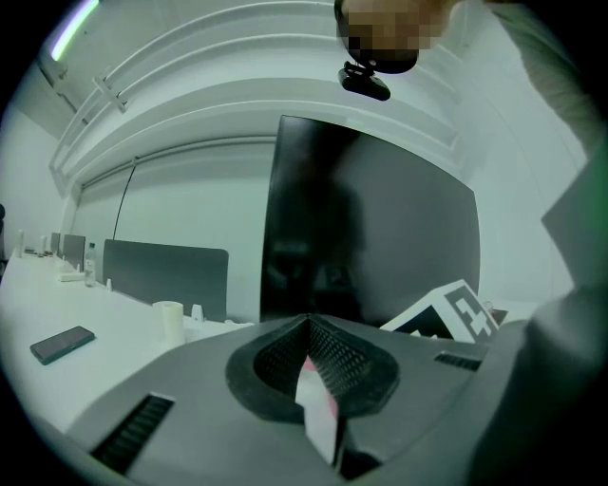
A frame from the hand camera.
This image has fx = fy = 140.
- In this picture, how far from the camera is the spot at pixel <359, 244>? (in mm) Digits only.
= 212
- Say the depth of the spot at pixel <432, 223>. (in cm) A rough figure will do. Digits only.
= 23
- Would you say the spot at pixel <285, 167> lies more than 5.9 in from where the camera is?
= yep
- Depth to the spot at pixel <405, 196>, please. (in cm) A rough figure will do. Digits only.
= 22
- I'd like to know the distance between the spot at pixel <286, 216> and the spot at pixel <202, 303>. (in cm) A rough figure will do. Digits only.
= 46
